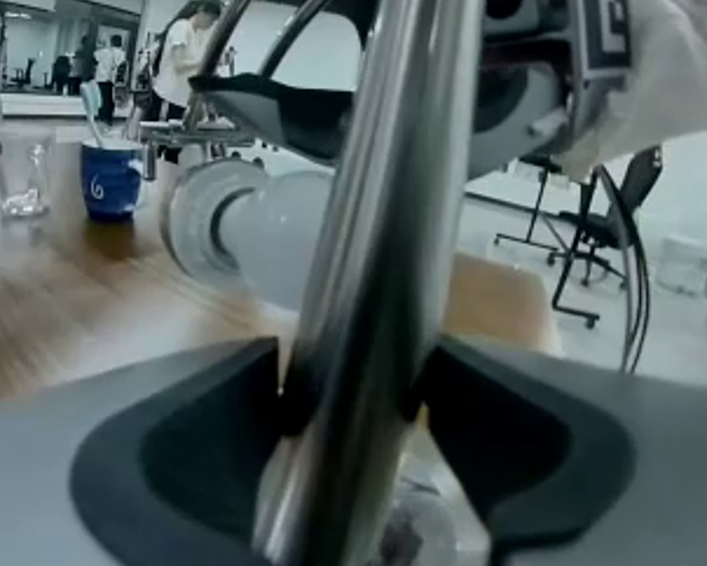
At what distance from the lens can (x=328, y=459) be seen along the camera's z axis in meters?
0.104

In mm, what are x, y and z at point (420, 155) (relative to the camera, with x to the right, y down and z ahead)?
(16, -30, 79)

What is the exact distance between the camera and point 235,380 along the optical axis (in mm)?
89

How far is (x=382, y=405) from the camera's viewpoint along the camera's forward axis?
9.9cm

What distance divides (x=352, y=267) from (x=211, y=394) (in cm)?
4.4

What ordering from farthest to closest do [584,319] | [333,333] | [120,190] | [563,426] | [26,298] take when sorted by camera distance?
[584,319], [120,190], [26,298], [333,333], [563,426]

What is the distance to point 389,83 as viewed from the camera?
3.00 inches

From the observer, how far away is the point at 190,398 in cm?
7.5

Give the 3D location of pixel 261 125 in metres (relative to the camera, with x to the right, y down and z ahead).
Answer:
(-0.041, -0.067, 0.138)

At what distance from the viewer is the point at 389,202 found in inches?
3.24

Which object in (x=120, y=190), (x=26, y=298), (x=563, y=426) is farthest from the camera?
(x=120, y=190)

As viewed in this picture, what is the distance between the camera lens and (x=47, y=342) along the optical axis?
20.2 cm

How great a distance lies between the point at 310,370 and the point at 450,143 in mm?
71

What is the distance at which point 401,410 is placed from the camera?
102mm

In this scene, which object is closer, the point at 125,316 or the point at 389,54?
the point at 389,54

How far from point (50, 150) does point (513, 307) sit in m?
0.565

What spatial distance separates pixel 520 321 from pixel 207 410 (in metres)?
0.352

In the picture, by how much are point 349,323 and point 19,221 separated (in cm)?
43.4

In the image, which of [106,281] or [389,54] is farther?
[106,281]

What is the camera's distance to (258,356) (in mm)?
100

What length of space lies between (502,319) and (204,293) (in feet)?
0.952

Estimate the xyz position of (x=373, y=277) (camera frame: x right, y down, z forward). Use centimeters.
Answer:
(0.5, -0.1, 8.7)
